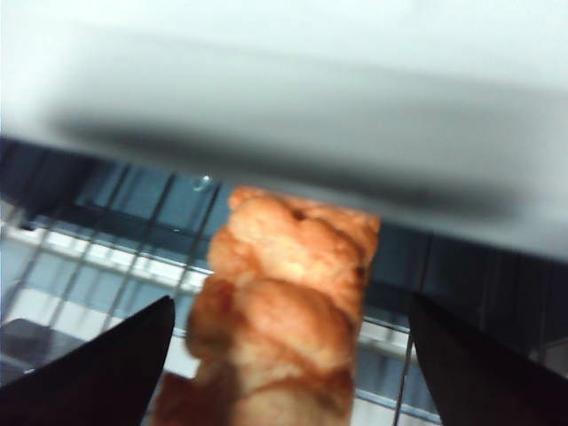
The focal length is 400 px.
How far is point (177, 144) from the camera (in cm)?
10.3
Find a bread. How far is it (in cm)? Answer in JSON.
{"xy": [275, 319], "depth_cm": 10.8}
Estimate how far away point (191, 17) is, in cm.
7.3
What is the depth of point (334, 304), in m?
0.112
